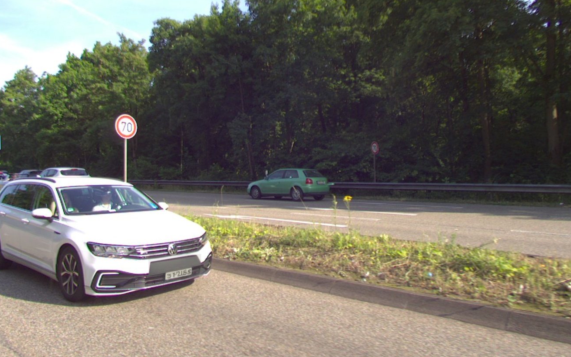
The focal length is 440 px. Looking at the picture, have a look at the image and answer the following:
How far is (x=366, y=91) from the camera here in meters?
34.1

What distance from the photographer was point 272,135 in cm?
2732

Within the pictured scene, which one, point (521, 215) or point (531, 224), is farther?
point (521, 215)

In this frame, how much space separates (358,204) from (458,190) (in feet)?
14.1

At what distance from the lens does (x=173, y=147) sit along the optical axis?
4239 cm

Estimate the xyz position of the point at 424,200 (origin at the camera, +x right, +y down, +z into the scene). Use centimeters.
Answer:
(582, 90, 1850)

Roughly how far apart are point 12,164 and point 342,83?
59.9 metres

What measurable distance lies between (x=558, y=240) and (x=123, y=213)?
7.29m

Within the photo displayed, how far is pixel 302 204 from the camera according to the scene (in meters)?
17.2

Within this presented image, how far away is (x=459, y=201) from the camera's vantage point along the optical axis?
17.5 meters

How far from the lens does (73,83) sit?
165 ft

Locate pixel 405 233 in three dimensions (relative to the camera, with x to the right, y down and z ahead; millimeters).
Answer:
(2306, 1031, 8477)

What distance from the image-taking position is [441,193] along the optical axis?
20117 millimetres

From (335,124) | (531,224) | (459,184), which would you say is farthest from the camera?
(335,124)

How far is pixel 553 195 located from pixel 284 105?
15.0 meters

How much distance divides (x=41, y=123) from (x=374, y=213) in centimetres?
4860

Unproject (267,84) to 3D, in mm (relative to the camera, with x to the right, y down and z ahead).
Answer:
(-1136, -5886, 27942)

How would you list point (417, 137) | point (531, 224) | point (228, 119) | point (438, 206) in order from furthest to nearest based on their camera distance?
point (228, 119) → point (417, 137) → point (438, 206) → point (531, 224)

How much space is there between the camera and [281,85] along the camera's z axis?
26.5 metres

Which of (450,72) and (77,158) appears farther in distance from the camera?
(77,158)

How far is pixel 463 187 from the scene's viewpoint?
17.9 metres

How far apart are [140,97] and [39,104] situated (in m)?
15.3
